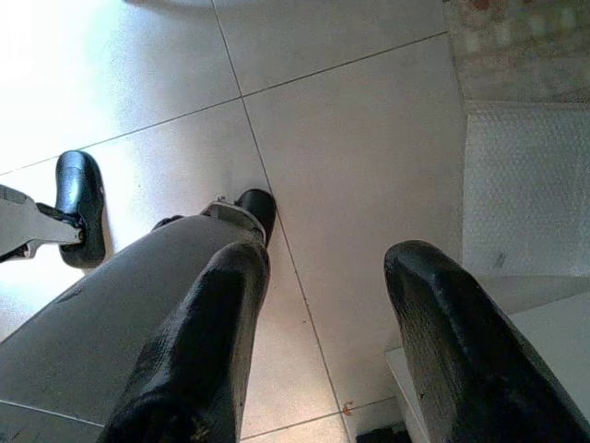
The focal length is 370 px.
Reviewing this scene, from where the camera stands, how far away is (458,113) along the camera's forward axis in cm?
61.1

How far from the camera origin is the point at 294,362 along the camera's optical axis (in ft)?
2.232

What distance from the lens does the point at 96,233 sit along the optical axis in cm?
62.7

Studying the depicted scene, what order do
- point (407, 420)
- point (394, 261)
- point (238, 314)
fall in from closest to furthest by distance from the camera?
point (238, 314) < point (394, 261) < point (407, 420)

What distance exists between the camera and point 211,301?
0.069 meters

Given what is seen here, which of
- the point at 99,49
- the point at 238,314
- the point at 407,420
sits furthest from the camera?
the point at 407,420

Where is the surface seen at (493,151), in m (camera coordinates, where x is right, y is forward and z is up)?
(0.334, 0.617, 0.111)

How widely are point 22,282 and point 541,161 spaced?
92.2cm

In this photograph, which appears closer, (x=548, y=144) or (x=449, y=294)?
(x=449, y=294)

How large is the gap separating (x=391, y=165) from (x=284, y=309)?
31.4cm

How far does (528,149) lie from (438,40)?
0.777 ft

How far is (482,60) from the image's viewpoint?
0.603 meters

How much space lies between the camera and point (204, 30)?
589 mm

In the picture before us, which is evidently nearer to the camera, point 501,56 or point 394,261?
point 394,261

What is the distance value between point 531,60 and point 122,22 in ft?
2.196

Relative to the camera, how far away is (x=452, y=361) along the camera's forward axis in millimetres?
63

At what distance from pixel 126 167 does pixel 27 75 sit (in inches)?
8.51

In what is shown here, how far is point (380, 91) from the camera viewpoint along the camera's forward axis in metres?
0.605

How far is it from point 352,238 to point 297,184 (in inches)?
5.29

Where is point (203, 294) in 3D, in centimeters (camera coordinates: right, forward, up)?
(-1.8, 7.1, -1.5)

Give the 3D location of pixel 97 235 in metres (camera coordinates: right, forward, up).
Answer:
(-0.339, 0.629, -0.030)

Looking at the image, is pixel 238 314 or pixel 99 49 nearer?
pixel 238 314

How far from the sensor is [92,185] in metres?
0.613
